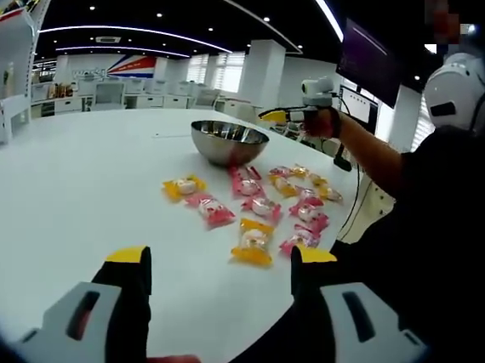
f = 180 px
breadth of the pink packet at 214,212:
3 cm.
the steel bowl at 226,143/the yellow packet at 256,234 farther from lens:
The steel bowl.
